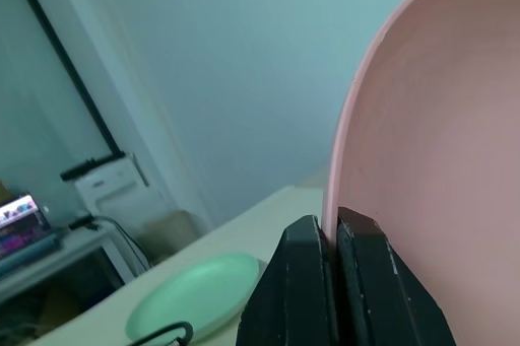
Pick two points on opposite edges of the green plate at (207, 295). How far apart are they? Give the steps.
Real span ~ 19.4 cm
Edges: (129, 337), (258, 269)
Apparent span = sqrt((258 - 129)**2 + (337 - 269)**2) = 146 px
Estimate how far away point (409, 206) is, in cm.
11.7
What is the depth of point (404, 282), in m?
0.068
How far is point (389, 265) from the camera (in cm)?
7.0
